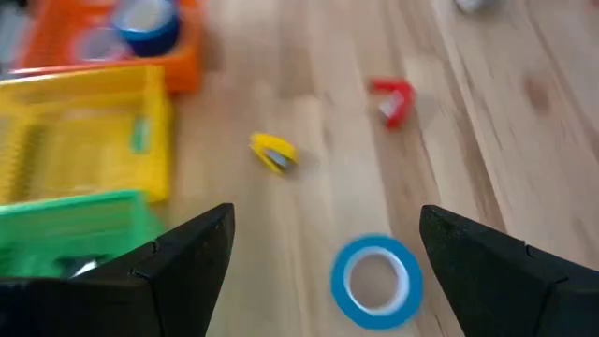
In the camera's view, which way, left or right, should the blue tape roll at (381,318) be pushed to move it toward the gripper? Left
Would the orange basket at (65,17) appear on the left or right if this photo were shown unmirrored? Left
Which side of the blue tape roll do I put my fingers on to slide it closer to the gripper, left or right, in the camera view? Right
